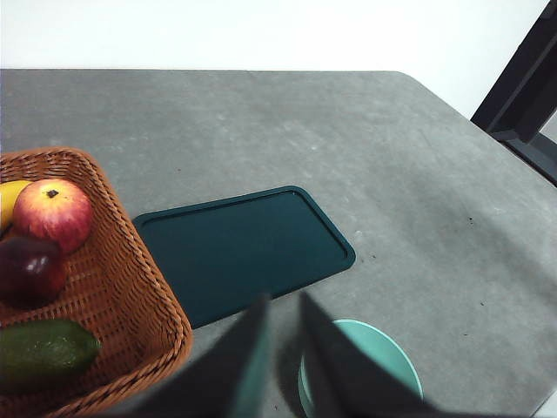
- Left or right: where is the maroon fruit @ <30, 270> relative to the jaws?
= left
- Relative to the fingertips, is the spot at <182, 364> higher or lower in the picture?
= Lower.
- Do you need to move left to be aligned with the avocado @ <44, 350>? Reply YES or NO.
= YES.
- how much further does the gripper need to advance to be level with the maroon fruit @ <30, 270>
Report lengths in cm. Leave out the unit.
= 18.9
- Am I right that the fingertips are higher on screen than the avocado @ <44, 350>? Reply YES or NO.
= YES.
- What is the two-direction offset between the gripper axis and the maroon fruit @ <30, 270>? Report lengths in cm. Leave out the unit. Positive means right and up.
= -21.5, -9.4
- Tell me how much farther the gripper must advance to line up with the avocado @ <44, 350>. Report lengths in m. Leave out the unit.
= 0.135
